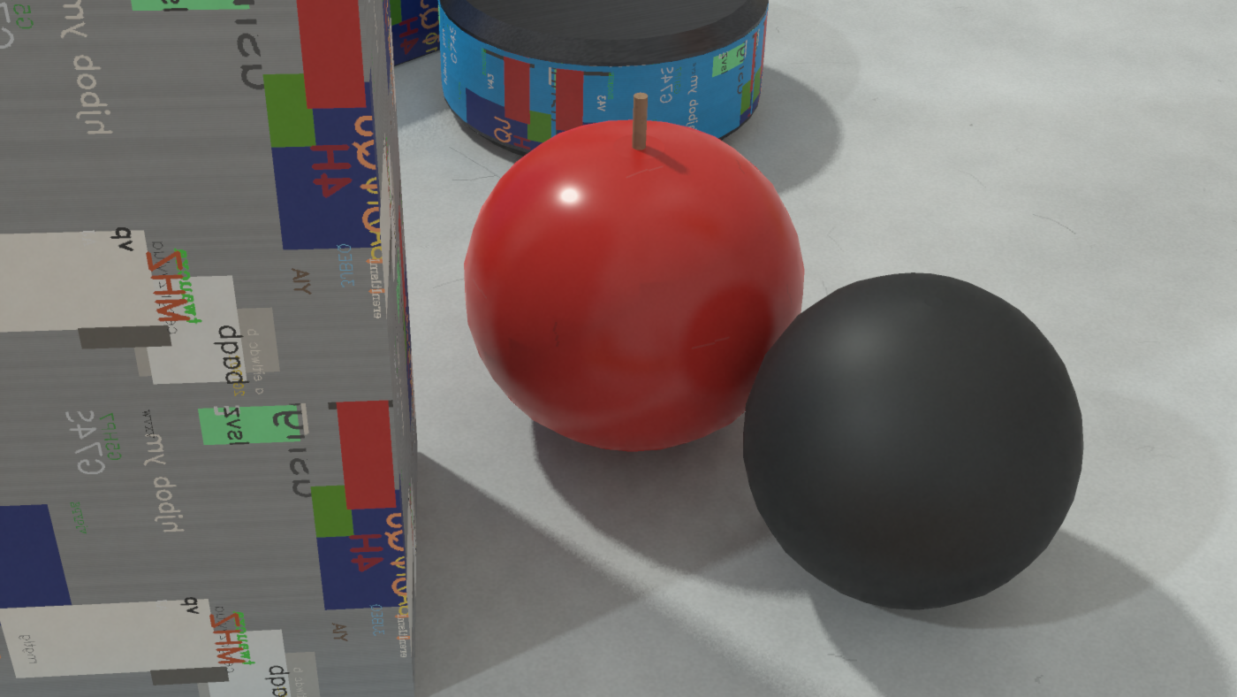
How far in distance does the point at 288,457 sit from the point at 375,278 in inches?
1.31

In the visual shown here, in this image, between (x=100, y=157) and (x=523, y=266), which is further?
(x=523, y=266)

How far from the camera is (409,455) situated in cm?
27.4

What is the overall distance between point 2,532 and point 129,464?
0.023 m

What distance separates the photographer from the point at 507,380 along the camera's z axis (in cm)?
29.5

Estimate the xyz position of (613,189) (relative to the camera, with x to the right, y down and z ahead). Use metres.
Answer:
(-0.001, -0.028, 0.281)

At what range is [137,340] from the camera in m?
0.215

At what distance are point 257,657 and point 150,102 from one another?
0.318 ft

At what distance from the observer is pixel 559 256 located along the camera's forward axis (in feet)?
0.915

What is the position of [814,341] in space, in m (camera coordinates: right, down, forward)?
(0.032, -0.001, 0.260)

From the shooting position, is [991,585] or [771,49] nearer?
[991,585]

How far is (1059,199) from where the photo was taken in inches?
15.60

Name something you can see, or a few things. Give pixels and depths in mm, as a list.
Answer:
- ball (913,440): 246 mm

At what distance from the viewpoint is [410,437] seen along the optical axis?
28.0 centimetres

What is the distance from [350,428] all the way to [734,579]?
0.290 ft

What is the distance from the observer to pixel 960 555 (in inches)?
9.91

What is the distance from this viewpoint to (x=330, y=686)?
0.258m

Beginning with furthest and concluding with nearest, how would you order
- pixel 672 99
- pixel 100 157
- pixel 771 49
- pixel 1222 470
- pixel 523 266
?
pixel 771 49 → pixel 672 99 → pixel 1222 470 → pixel 523 266 → pixel 100 157
